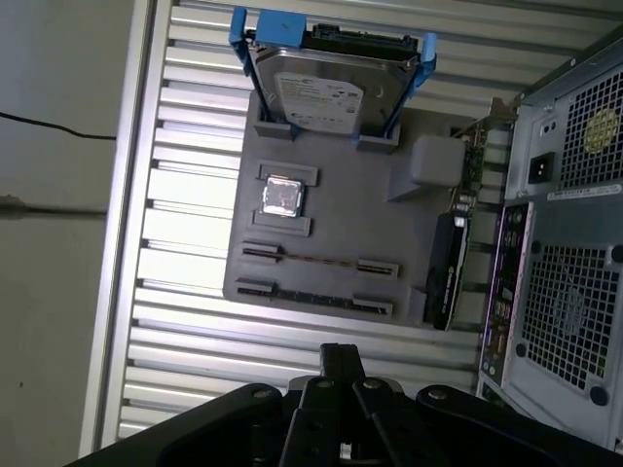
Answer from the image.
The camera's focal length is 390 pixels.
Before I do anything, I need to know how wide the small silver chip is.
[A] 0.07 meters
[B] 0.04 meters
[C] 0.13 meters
B
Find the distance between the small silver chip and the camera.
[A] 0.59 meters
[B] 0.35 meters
B
